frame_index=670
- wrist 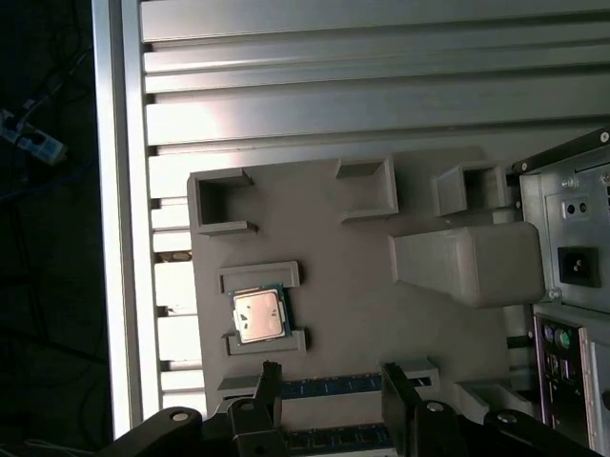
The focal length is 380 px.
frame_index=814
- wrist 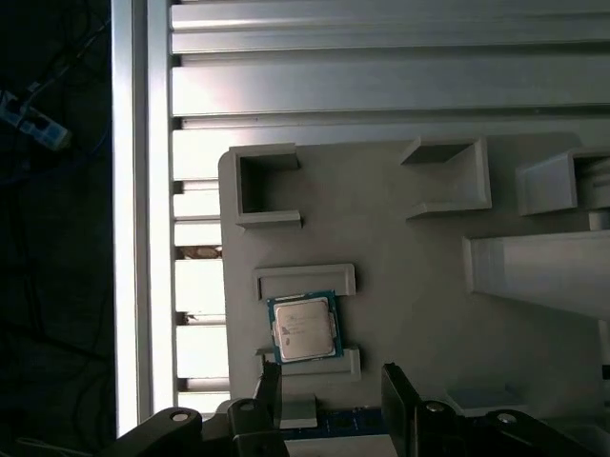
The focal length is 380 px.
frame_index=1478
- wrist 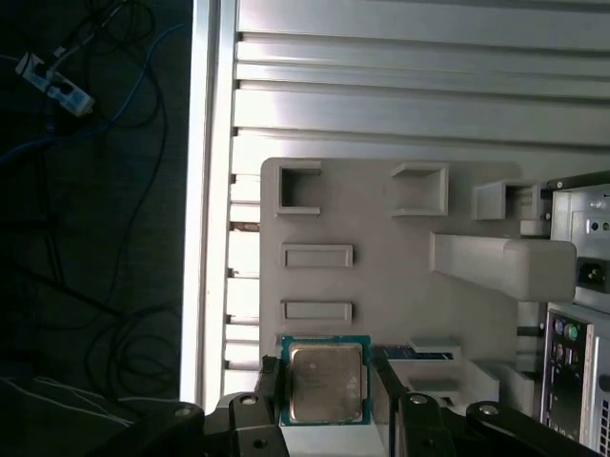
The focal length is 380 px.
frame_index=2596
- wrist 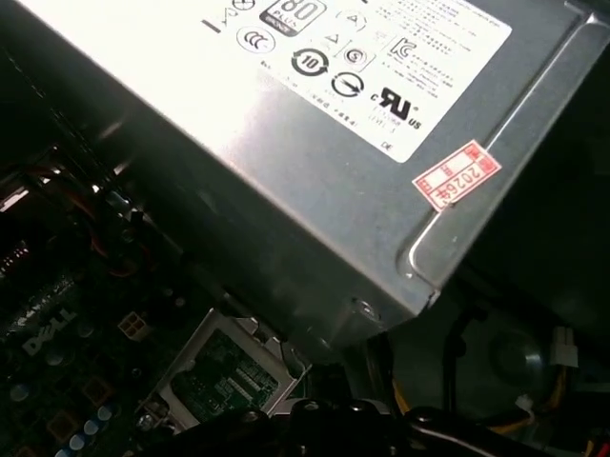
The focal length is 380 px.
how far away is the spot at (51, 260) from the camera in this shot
19.1 cm.
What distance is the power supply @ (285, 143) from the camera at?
6.2 cm.
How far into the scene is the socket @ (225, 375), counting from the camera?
18.0 cm.
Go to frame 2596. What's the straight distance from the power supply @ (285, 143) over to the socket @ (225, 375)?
14.8 cm.
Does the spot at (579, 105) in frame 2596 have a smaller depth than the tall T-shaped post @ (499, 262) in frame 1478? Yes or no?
Yes.
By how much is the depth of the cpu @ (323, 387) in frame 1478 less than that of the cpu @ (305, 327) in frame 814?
5.7 cm.
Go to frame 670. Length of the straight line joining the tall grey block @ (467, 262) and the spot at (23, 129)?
133.1 cm.
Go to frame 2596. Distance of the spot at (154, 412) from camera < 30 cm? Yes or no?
Yes.
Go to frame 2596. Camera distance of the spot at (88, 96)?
9.0 cm.
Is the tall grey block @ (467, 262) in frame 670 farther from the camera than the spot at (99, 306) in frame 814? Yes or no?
No.
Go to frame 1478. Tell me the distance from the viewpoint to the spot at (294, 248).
30.2 cm.
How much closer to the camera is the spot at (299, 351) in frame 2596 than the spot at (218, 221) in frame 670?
7.8 cm.
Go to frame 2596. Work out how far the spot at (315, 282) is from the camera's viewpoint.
7.7 cm.
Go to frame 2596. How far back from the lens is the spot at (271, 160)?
6.1 cm.
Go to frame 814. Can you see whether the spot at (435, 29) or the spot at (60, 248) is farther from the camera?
The spot at (60, 248).
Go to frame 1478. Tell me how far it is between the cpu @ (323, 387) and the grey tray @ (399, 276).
18.1 cm.
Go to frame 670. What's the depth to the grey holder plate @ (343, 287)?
27.0 cm.
